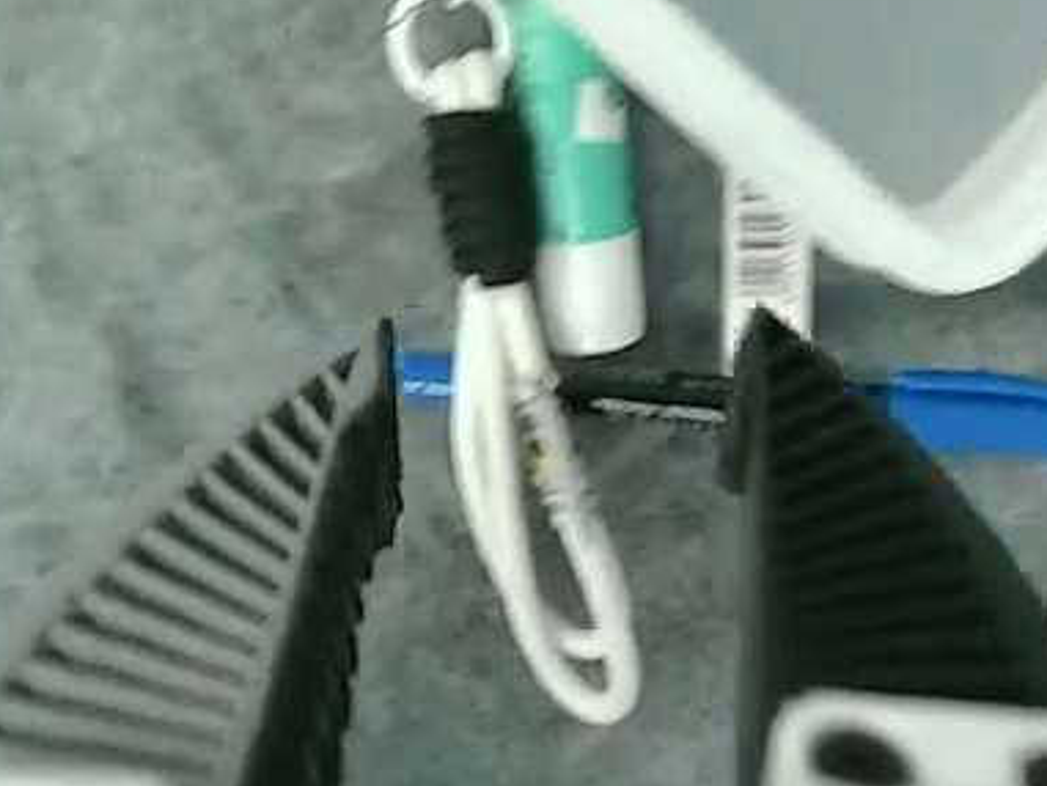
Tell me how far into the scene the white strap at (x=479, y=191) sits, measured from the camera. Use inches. 8.6 inches
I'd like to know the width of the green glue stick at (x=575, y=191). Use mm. 18 millimetres
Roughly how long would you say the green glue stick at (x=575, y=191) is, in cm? 6.2 centimetres
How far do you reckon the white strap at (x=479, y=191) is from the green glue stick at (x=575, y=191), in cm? 1.9 centimetres
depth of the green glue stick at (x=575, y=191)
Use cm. 22.5 centimetres
